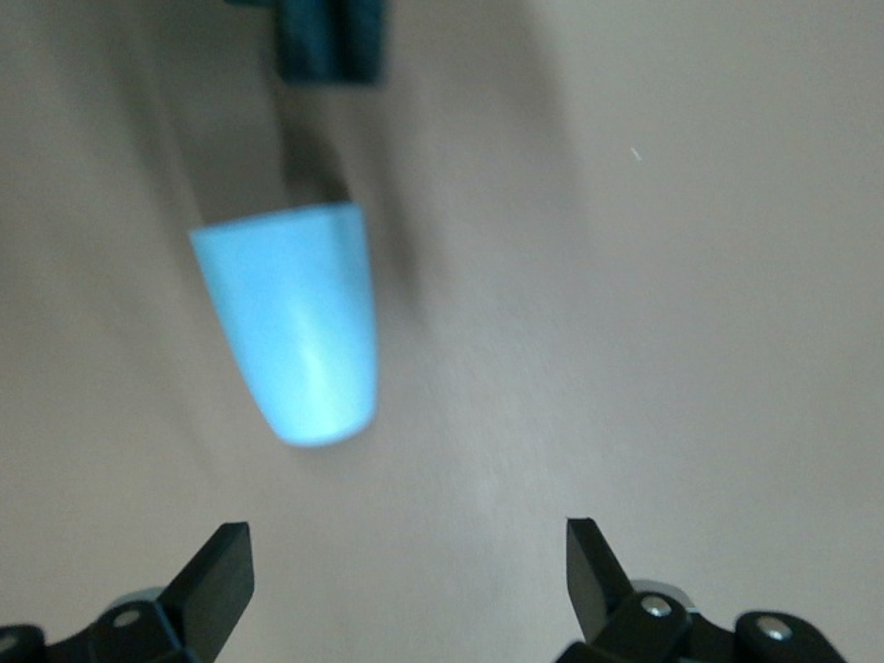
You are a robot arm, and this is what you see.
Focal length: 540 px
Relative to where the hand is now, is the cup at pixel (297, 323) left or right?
Left, that's it.
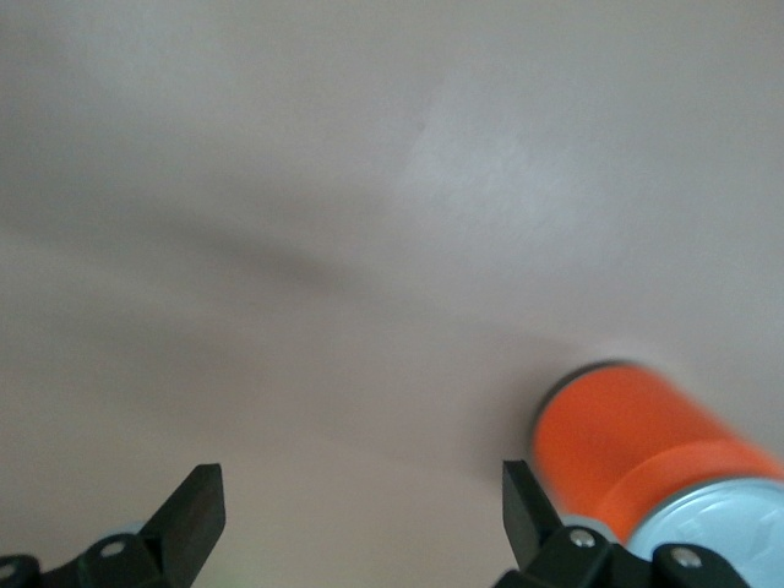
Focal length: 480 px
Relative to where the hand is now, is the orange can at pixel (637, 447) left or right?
Right, that's it.
